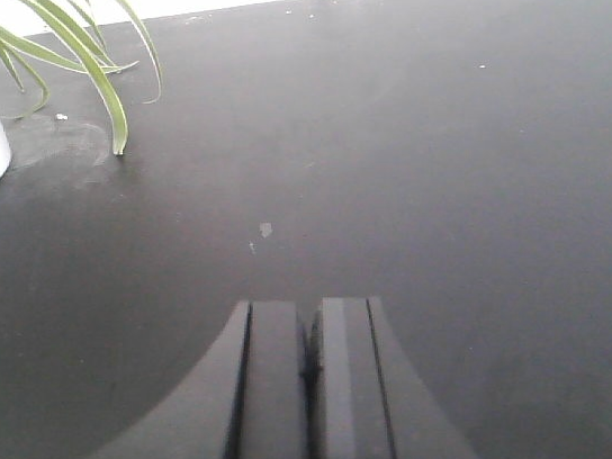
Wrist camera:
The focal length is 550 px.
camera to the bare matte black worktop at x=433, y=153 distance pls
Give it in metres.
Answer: Somewhere near 0.397 m.
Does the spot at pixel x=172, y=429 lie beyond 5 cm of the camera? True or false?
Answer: true
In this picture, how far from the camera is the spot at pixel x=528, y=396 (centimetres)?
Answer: The camera is 24.2 cm from the spot at pixel x=528, y=396.
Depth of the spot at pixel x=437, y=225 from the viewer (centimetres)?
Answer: That's 33.7 cm.
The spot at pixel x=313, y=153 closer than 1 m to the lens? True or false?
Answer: true
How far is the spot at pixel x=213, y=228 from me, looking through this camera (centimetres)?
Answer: 36.6 cm, roughly.
